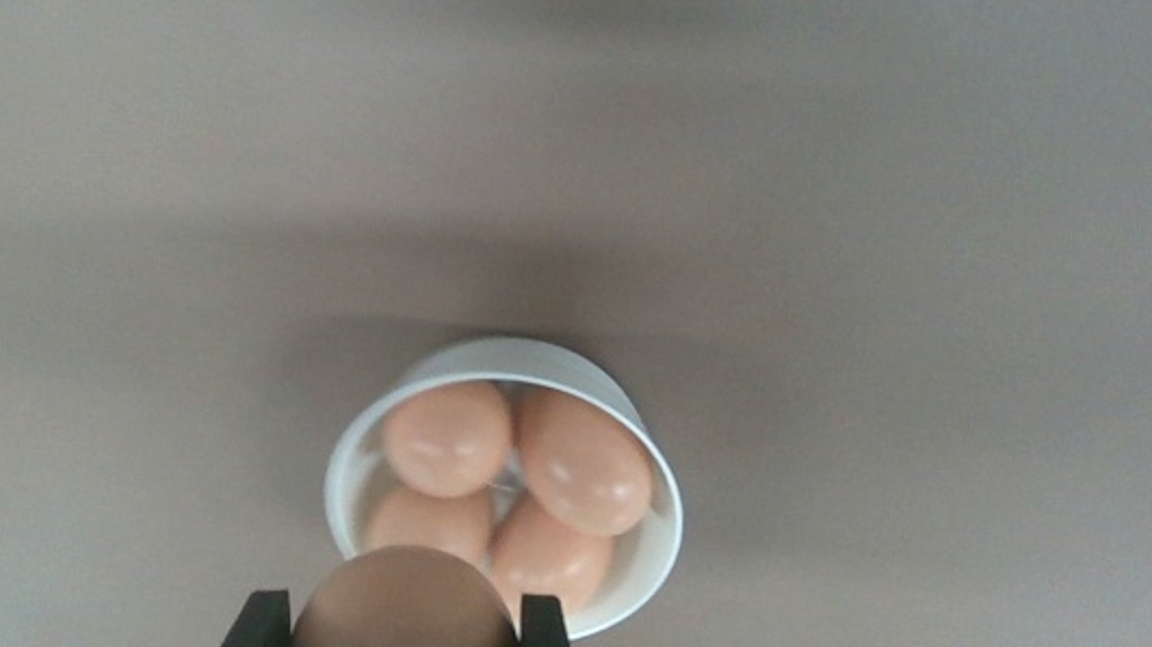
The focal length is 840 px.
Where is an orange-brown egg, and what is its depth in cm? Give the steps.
Pixel: (542, 557)
Opposite edges: (493, 542), (594, 592)
Apparent size = √((594 − 493)² + (592 − 542)²) = 113 px
Physical size ≈ 3.9 cm
Distance = focal length × physical size / apparent size = 840 × 3.9 / 113 = 29.0 cm
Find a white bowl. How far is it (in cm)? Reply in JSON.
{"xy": [360, 477], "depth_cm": 29.9}
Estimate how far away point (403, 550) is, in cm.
15.9
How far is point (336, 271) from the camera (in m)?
0.29
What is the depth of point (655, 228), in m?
0.27
